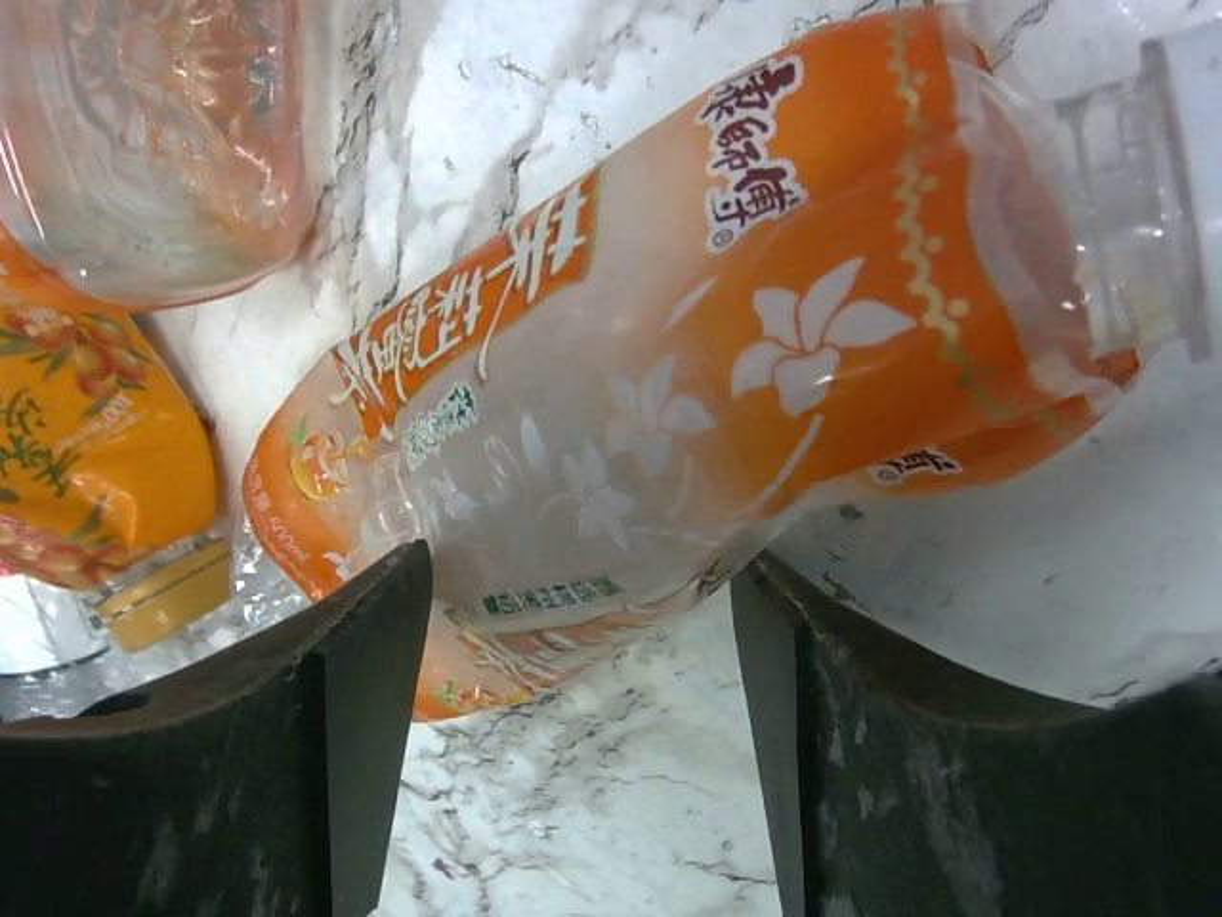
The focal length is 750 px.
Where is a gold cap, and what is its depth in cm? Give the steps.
Pixel: (188, 587)
Edge pixels: (158, 570), (188, 623)
Span in the image = √((188 − 158)² + (623 − 570)²) = 61 px
True span ≈ 1.9 cm
Depth = focal length × true span / span in the image = 750 × 1.9 / 61 = 23.4 cm
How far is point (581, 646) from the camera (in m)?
0.132
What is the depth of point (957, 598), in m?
0.132
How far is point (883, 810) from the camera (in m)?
0.063
